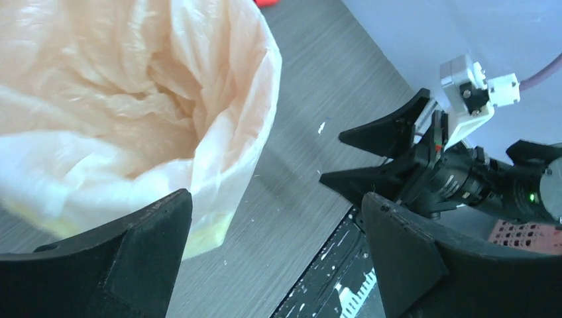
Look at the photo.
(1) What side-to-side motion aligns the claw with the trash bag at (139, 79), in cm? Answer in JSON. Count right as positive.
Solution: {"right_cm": -17.9}
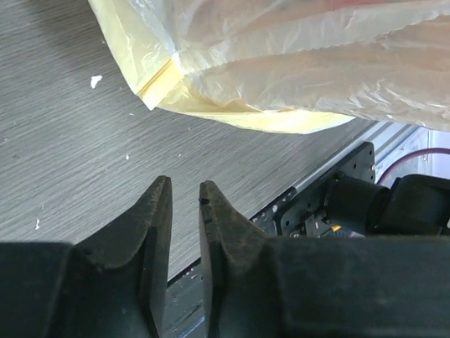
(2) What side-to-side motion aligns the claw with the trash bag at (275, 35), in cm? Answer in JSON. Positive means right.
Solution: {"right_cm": 3.5}
